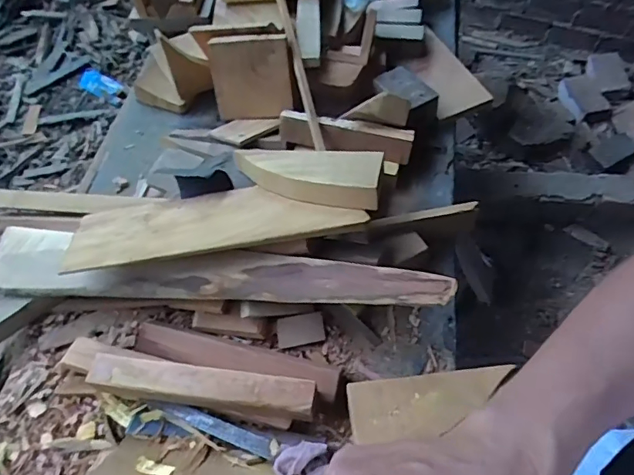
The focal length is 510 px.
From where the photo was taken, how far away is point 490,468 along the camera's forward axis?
0.22 m

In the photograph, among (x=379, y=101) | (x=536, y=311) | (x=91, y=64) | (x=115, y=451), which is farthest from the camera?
(x=91, y=64)

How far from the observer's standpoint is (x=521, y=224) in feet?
5.03

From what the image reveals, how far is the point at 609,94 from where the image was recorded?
1801mm

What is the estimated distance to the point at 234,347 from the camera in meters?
0.70

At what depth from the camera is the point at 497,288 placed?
4.779 ft

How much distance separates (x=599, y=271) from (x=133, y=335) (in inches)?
51.05

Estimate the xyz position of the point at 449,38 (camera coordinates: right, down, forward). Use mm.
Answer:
(272, -409, 1048)

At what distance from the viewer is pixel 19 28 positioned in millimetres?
1915

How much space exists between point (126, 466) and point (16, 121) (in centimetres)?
156.5

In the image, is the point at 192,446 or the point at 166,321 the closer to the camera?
the point at 192,446

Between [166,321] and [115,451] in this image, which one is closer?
[115,451]

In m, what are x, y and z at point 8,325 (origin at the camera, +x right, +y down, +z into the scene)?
(-0.450, 0.128, 0.743)

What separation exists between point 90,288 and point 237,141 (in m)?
0.34

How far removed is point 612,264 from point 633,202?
0.621ft

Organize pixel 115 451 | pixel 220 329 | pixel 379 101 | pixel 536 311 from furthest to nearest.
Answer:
pixel 536 311
pixel 379 101
pixel 220 329
pixel 115 451

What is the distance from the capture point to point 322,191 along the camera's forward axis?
0.70m

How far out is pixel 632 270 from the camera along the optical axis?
327 mm

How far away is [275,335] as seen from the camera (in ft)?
2.41

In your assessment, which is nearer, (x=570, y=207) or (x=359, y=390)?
(x=359, y=390)

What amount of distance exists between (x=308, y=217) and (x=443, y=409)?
1.002 ft

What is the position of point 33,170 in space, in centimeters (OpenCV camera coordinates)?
(-91.3, -21.5, 164.0)

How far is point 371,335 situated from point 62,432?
442 millimetres
